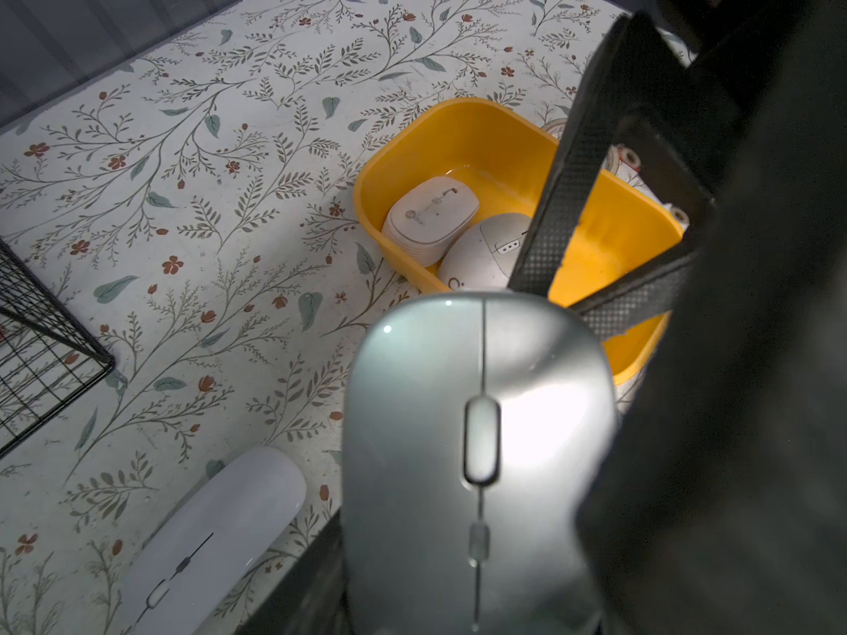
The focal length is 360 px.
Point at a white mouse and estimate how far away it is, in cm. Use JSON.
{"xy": [204, 550], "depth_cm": 21.1}
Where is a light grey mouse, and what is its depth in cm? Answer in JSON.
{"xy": [479, 406], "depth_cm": 6.4}
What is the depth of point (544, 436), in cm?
6.4
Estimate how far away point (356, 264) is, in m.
0.317
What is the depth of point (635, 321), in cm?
9.2
